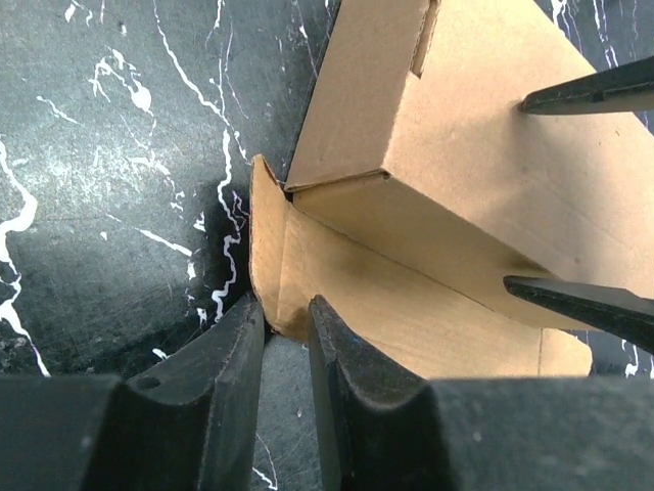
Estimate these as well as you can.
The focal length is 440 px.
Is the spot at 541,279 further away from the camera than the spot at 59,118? Yes
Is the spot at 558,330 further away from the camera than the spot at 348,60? Yes
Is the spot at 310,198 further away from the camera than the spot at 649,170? No
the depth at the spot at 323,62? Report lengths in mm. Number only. 169
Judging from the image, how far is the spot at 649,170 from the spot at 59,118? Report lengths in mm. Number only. 247
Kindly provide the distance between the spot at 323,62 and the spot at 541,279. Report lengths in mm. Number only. 112
